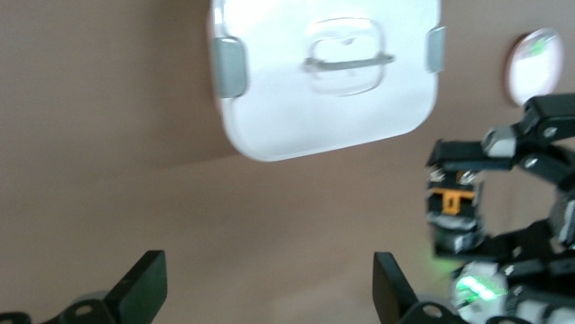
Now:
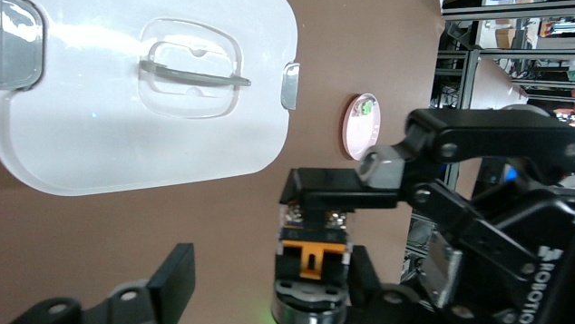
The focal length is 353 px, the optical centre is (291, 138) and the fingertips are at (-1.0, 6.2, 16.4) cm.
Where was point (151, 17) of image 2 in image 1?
[309, 24]
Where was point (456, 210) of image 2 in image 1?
[562, 172]
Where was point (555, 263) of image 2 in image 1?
out of view
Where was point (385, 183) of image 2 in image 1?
[501, 154]
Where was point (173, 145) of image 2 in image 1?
[337, 118]
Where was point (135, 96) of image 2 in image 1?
[305, 86]
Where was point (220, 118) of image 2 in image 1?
[372, 91]
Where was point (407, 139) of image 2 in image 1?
[522, 120]
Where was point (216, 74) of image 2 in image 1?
[364, 57]
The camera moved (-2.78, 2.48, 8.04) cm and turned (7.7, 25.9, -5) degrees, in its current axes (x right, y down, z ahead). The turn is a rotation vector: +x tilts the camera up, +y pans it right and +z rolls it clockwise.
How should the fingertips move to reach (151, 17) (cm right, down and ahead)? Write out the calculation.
Match in image 1: (309, 24)
Lens distortion: small
With the camera's turn undone = (309, 24) rotated by (-7.7, -25.9, 5) degrees = (152, 63)
Parallax in y = 63 - 17 = 46 px
Pixels from centre = 63 - 138 = -75 px
Depth = (focal length * move down - pixels from centre * move ahead) / parallax = (353 * 2.48 - (-75) * 8.04) / 46 = (875.44 - (-603)) / 46 = 1478.44 / 46 = 32.1 cm
Right of the camera = (x - centre x) * depth / focal length = (151 - 291) * 32.1 / 353 = -12.7 cm
Down from the camera = (y - centre y) * depth / focal length = (17 - 138) * 32.1 / 353 = -11.0 cm
Offset = (right, down, depth) - fingertips = (-12.7, -11.0, 32.1) - (-1.0, 6.2, 16.4) = (-11.7, -17.2, 15.7) cm
Would closing now pinch that exact spot? no
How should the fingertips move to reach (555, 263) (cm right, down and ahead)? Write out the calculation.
Match in image 1: out of view, so can't triangulate
Depth by eye ≈ 17.2 cm
Right of the camera ≈ 13.0 cm
Down from the camera ≈ 6.2 cm
Offset = (right, down, depth) - fingertips = (13.0, 6.2, 17.2) - (-1.0, 6.2, 16.4) = (14.0, 0.0, 0.8) cm
Would closing now pinch that exact spot? no
